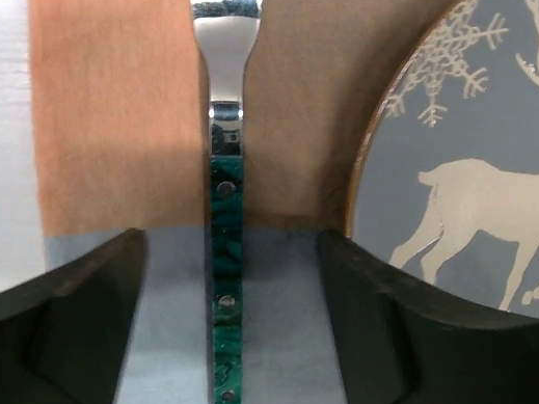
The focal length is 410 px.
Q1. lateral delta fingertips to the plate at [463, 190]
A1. 88 millimeters to the right.

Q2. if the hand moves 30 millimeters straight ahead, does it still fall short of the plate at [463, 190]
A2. No.

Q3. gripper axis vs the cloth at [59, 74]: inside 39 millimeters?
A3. No.

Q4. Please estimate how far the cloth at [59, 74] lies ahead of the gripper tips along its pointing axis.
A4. 37 millimeters.

